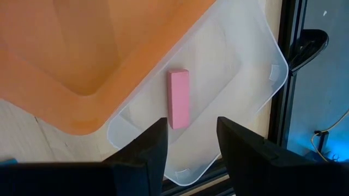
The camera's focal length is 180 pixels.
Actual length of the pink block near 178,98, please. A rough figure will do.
8 centimetres

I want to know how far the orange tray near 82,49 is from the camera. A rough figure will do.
18 centimetres

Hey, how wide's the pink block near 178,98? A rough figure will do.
3 centimetres

